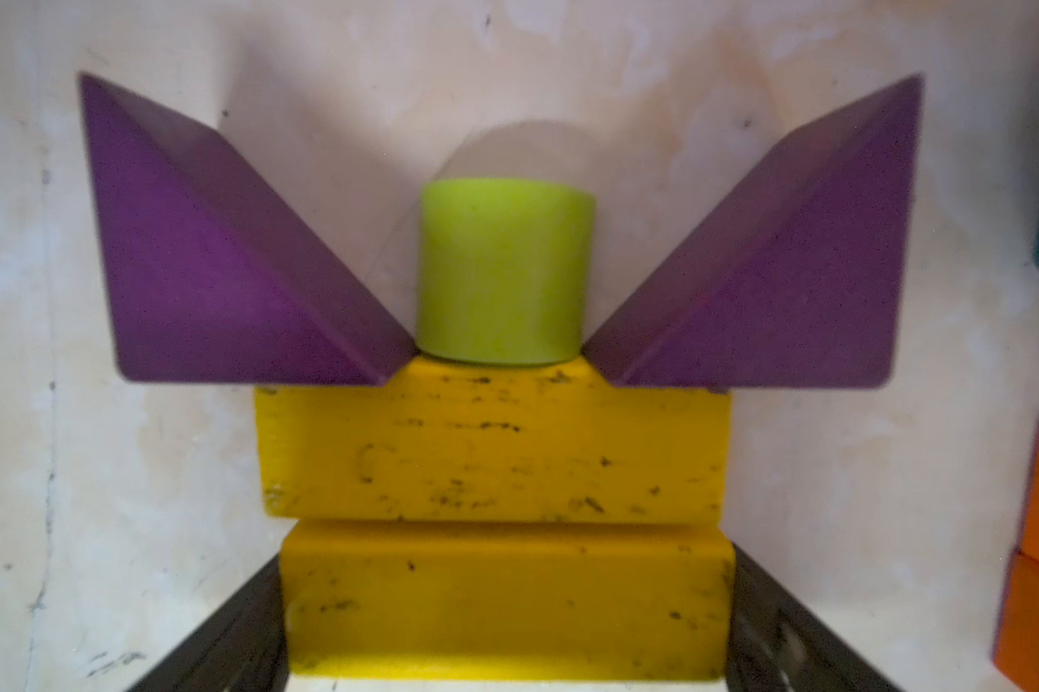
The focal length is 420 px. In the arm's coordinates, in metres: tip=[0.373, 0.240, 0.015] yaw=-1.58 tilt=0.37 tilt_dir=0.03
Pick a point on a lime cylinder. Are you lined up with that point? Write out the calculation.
Lime cylinder: at (505, 233)
Going straight down, the gripper lands at: (493, 580)
Offset right in the image ≈ 0.001 m
Offset up in the image ≈ 0.070 m
Image right, in the arm's axes = (cos(yaw), sin(yaw)) = (cos(-1.58), sin(-1.58)) = (-0.009, -1.000)
Image up, in the arm's axes = (-sin(yaw), cos(yaw)) = (1.000, -0.009)
Move = offset right · image right + offset up · image up = 0.001 · (-0.009, -1.000) + 0.070 · (1.000, -0.009) = (0.070, -0.002) m
Goal = tip + move = (0.373, 0.240) + (0.070, -0.002) = (0.443, 0.238) m
Distance to move = √(0.070² + (-0.002)²) = 0.070 m
Lined up (within 0.02 m)? 0.070 ≥ 0.02, so no
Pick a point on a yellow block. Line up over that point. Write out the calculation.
Yellow block: at (410, 600)
Going straight down, the gripper lands at: (493, 580)
Offset right in the image ≈ -0.016 m
Offset up in the image ≈ 0.005 m (as if seen from straight overhead; perspective puts the point's pixel below the landing spot)
Image right, in the arm's axes = (cos(yaw), sin(yaw)) = (cos(-1.58), sin(-1.58)) = (-0.009, -1.000)
Image up, in the arm's axes = (-sin(yaw), cos(yaw)) = (1.000, -0.009)
Move = offset right · image right + offset up · image up = -0.016 · (-0.009, -1.000) + 0.005 · (1.000, -0.009) = (0.005, 0.016) m
Goal = tip + move = (0.373, 0.240) + (0.005, 0.016) = (0.378, 0.256) m
Distance to move = √(0.005² + 0.016²) = 0.017 m
Lined up before the move (within 0.02 m)? 0.017 < 0.02, so yes
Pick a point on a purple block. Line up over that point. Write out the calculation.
Purple block: at (768, 303)
Going straight down, the gripper lands at: (493, 580)
Offset right in the image ≈ 0.040 m
Offset up in the image ≈ 0.059 m
Image right, in the arm's axes = (cos(yaw), sin(yaw)) = (cos(-1.58), sin(-1.58)) = (-0.009, -1.000)
Image up, in the arm's axes = (-sin(yaw), cos(yaw)) = (1.000, -0.009)
Move = offset right · image right + offset up · image up = 0.040 · (-0.009, -1.000) + 0.059 · (1.000, -0.009) = (0.059, -0.041) m
Goal = tip + move = (0.373, 0.240) + (0.059, -0.041) = (0.432, 0.199) m
Distance to move = √(0.059² + (-0.041)²) = 0.072 m
Lined up before the move (within 0.02 m)? 0.072 ≥ 0.02, so no
